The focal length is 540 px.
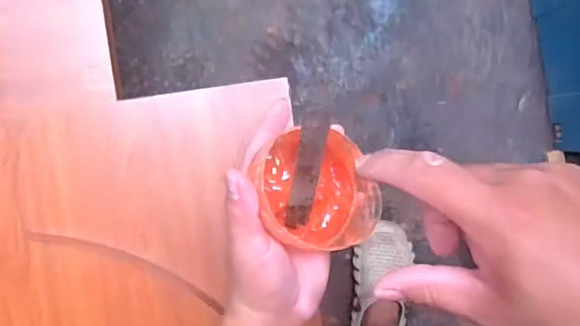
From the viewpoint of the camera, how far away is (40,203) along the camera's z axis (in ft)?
1.79

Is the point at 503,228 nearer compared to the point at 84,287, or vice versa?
the point at 503,228

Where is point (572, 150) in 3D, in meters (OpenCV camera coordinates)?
(0.581, -0.025, 1.082)

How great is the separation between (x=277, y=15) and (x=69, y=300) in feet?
2.54

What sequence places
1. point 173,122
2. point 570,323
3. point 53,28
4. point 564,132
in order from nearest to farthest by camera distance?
point 570,323, point 173,122, point 53,28, point 564,132

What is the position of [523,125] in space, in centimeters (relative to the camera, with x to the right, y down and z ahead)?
(50.9, -8.1, 115.2)

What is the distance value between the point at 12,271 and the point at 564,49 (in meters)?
1.02

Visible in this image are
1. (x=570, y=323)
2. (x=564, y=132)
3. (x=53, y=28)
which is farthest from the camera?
(x=564, y=132)

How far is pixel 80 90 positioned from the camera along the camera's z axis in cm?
59.5

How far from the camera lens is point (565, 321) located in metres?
0.22

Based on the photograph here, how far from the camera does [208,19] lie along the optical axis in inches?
45.50

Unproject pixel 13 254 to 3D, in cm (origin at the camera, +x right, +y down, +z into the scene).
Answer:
(-27.6, 9.2, 54.6)

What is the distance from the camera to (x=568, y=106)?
1.07 meters

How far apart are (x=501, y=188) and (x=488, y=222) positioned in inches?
0.66

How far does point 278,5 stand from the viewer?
1147mm

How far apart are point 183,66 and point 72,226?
666 mm

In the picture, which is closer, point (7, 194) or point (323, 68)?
point (7, 194)

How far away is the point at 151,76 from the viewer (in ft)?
3.80

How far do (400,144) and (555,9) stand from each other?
0.40m

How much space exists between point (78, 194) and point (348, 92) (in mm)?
717

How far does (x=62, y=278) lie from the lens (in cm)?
55.2

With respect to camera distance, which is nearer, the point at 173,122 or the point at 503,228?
the point at 503,228

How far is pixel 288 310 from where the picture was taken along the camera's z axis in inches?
14.85
